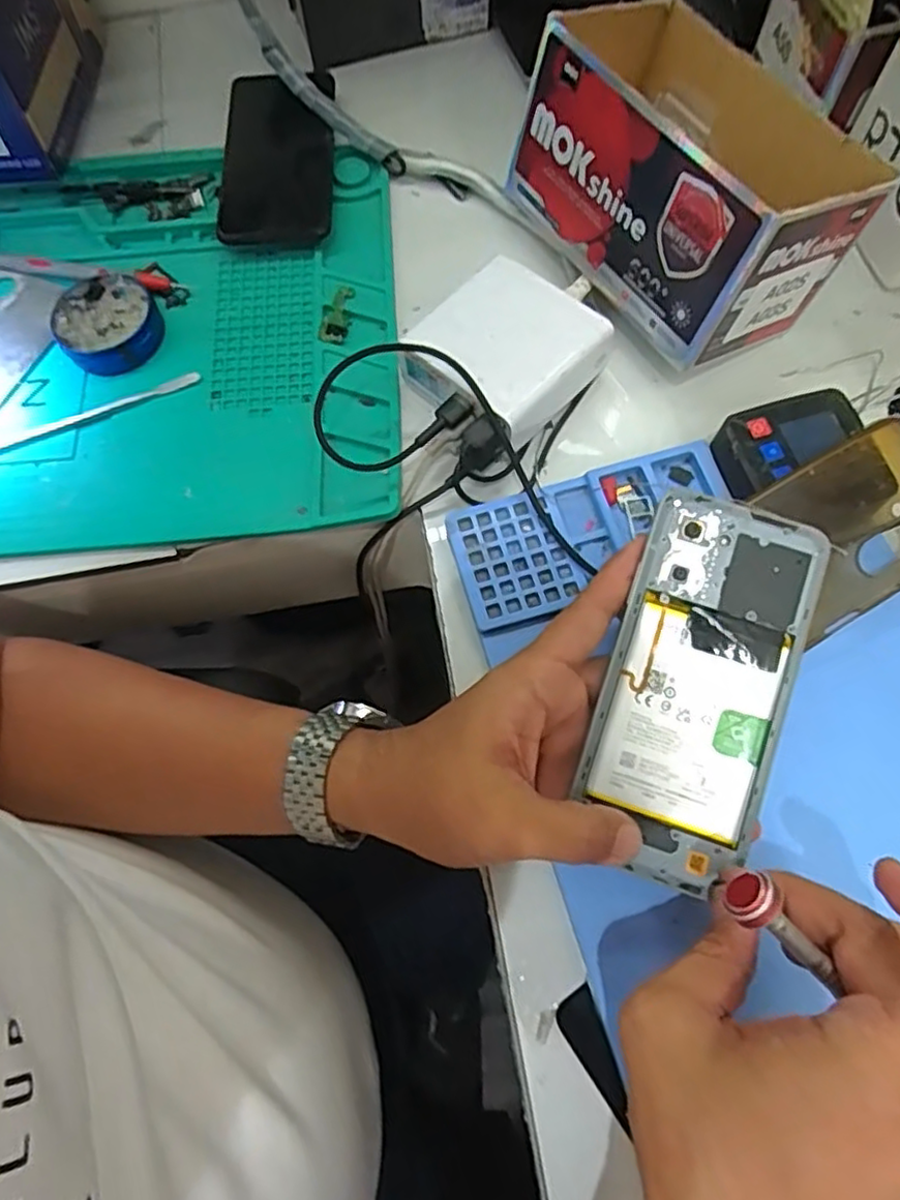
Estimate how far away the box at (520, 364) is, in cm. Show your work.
Edge pixels: (434, 405), (554, 284)
Actual size across the view ~ 9.8 cm
Size in pixels = sqrt((554 - 434)**2 + (405 - 284)**2) = 170 px
Focal length ~ 680 px
Distance = focal length * actual size / size in pixels = 680 * 9.8 / 170 = 39.2 cm
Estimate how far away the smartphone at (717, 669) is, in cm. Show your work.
Edge pixels: (746, 505), (642, 875)
Actual size across the view ~ 16.5 cm
Size in pixels = sqrt((746 - 642)**2 + (875 - 505)**2) = 384 px
Distance = focal length * actual size / size in pixels = 680 * 16.5 / 384 = 29.2 cm
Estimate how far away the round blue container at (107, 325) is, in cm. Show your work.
Edge pixels: (50, 325), (164, 325)
Actual size across the view ~ 7.1 cm
Size in pixels = 164 - 50 = 114 px
Distance = focal length * actual size / size in pixels = 680 * 7.1 / 114 = 42.4 cm
